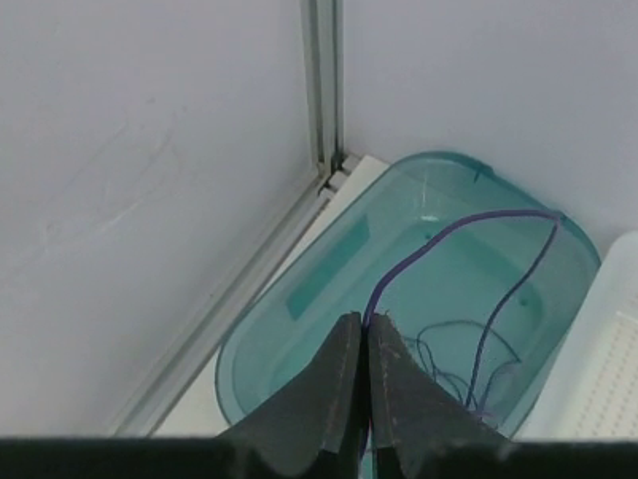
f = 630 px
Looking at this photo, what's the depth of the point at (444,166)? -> 66.0 cm
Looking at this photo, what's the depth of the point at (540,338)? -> 63.3 cm
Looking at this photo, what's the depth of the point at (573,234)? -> 61.5 cm
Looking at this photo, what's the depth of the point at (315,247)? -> 61.5 cm
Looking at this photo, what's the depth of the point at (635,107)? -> 48.9 cm
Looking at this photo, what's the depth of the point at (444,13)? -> 53.5 cm
